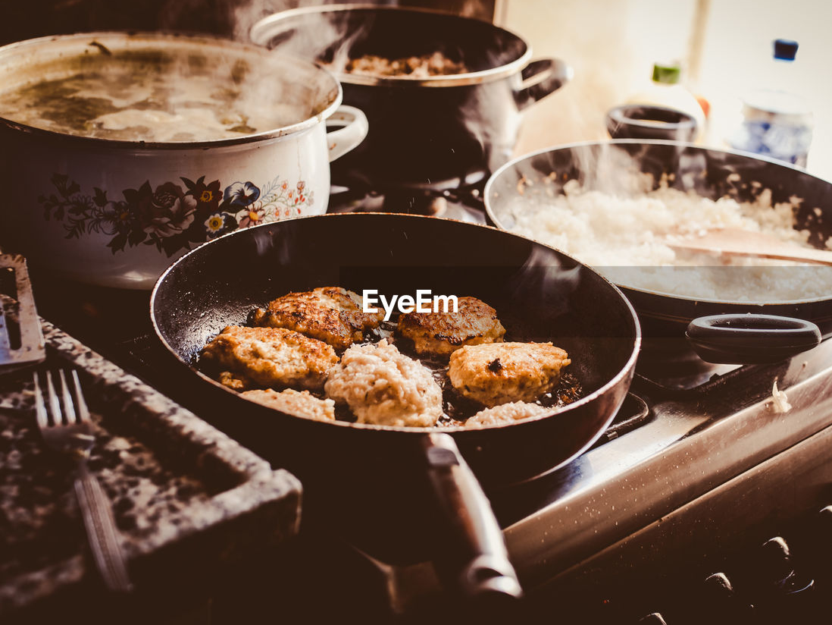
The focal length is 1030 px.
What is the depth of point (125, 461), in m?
0.497
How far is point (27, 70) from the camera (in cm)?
72.0
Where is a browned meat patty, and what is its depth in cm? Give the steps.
Position in the image: (269, 358)
Endpoints: (201, 351), (336, 364)
Apparent size = sqrt((336 - 201)**2 + (364 - 351)**2) = 136 px
True size ~ 8.3 cm
Depth = focal length * true size / apparent size = 1030 * 8.3 / 136 = 62.9 cm
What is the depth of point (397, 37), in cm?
99.3
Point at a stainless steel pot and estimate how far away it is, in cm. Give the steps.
Position in the image: (430, 105)
Endpoints: (253, 29), (518, 125)
Apparent size = sqrt((518 - 253)**2 + (125 - 29)**2) = 282 px
True size ~ 22.8 cm
Depth = focal length * true size / apparent size = 1030 * 22.8 / 282 = 83.3 cm
